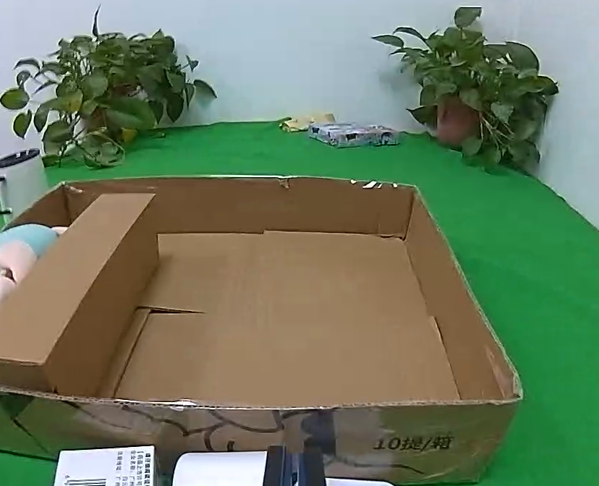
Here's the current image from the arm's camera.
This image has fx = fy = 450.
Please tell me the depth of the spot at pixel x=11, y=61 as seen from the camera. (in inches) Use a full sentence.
Looking through the camera, the spot at pixel x=11, y=61 is about 45.0 inches away.
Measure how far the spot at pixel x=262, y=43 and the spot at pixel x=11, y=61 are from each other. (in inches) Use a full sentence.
In the real scene, the spot at pixel x=262, y=43 and the spot at pixel x=11, y=61 are separated by 32.0 inches, point to point.
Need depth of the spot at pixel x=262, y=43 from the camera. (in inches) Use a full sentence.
The camera sees the spot at pixel x=262, y=43 at a depth of 45.9 inches.
